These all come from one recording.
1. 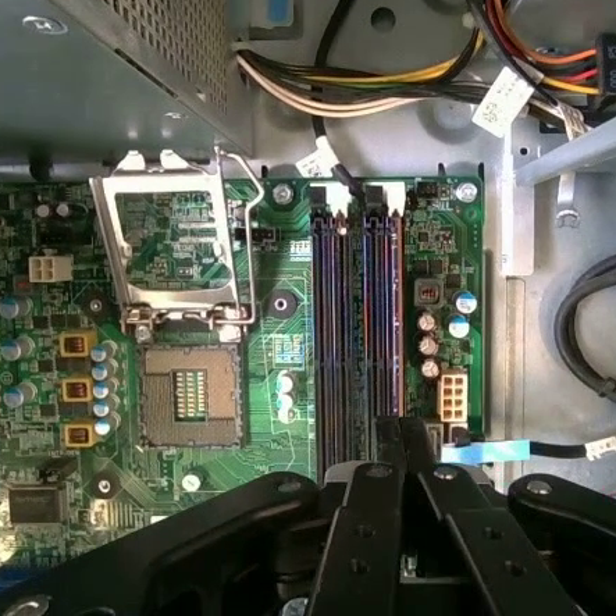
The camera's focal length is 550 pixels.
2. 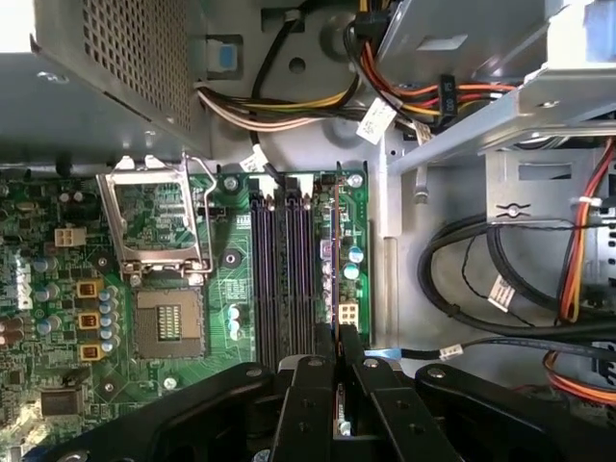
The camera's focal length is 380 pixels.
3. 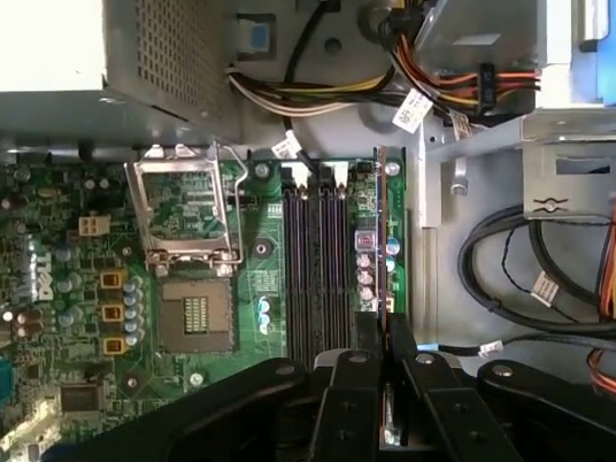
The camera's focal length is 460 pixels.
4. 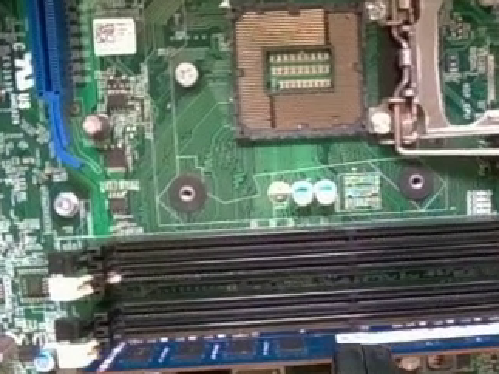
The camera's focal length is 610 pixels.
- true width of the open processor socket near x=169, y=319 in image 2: 3.9 cm
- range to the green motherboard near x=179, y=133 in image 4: 19.6 cm
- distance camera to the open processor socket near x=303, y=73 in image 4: 19.5 cm
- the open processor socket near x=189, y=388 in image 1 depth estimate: 22.1 cm
